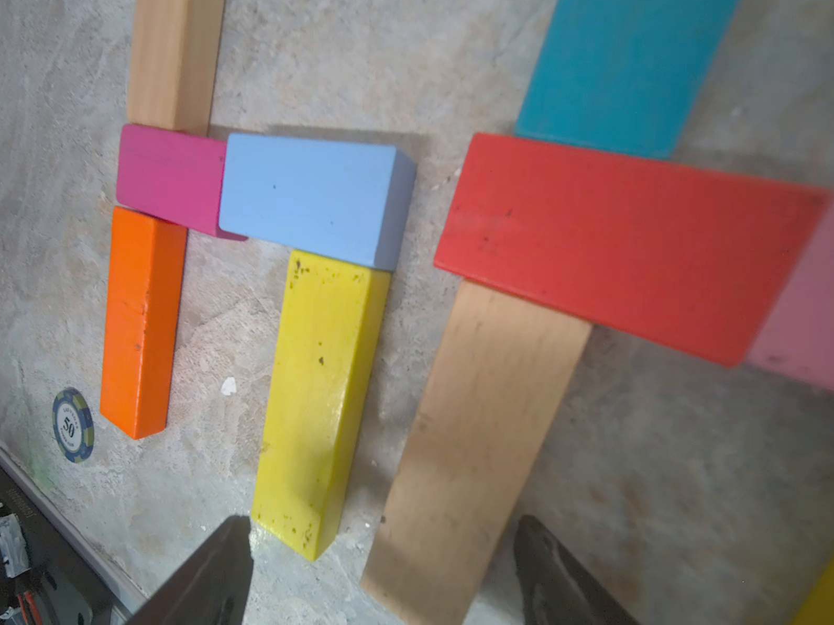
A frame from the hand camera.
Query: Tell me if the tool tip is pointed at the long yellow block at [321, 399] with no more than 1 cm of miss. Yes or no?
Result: no
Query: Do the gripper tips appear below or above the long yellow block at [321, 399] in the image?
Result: below
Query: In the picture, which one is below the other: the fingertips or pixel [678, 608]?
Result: pixel [678, 608]
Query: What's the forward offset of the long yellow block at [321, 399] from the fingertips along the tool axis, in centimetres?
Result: 2.3 cm
